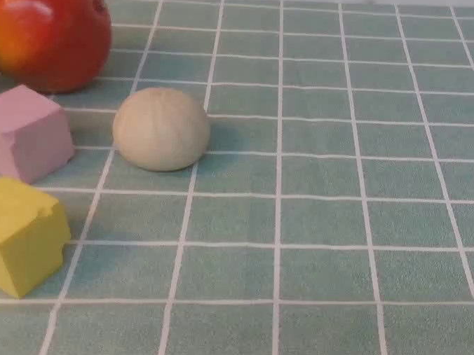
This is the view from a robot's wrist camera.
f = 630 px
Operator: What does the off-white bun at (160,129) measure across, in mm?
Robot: around 53 mm
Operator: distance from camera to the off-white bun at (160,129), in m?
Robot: around 0.345 m
